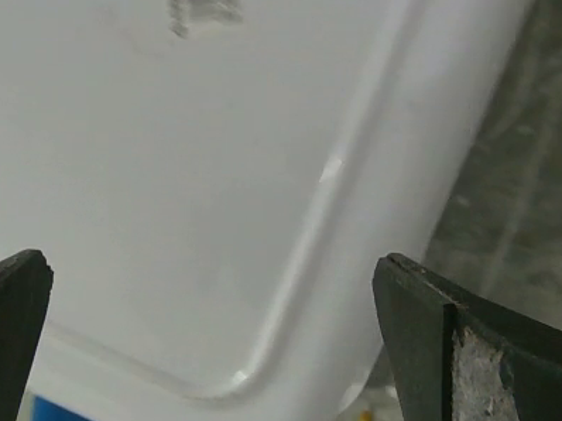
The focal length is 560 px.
The surface at (332, 218) and the surface at (559, 274): which of them is farther from the lens?
The surface at (559, 274) is the more distant one.
distance the surface at (332, 218) and the surface at (271, 383)
Around 7 cm.
how far the surface at (220, 7) from the surface at (189, 84)
Estimated: 3 cm.
